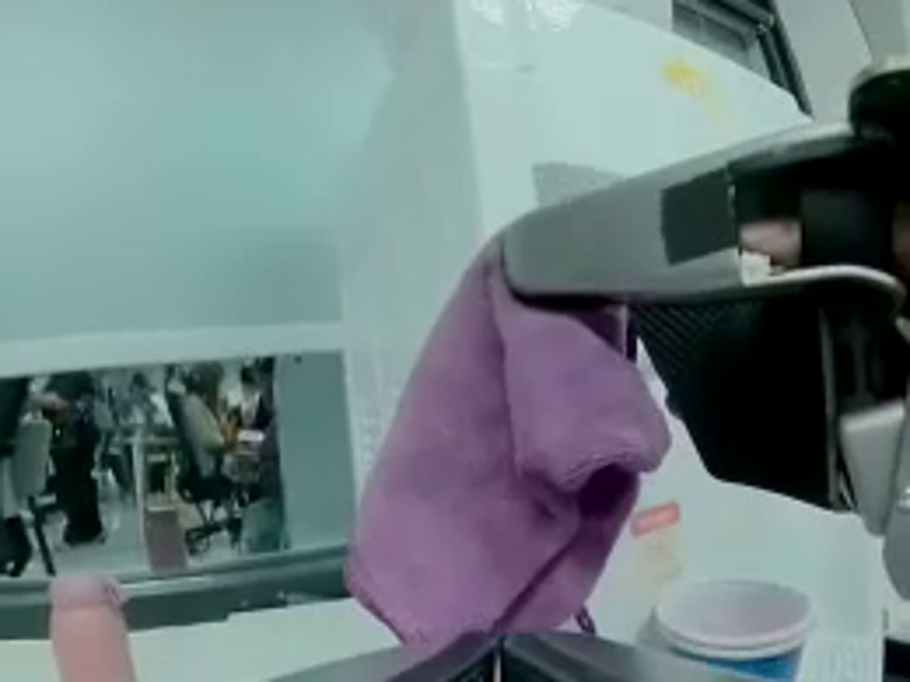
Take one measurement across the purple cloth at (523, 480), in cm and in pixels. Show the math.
Physical size ≈ 7.7 cm
Edge pixels: (396, 415), (620, 530)
Size in the image = √((620 - 396)² + (530 - 415)²) = 252 px
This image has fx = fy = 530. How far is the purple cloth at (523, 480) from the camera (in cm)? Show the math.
Depth = focal length · physical size / size in the image = 530 · 7.7 / 252 = 16.2 cm
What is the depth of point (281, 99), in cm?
83.9
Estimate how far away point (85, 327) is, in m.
0.678
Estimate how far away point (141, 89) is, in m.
0.734
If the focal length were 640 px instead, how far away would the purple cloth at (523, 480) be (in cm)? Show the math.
Depth = focal length · physical size / size in the image = 640 · 7.7 / 252 = 19.6 cm
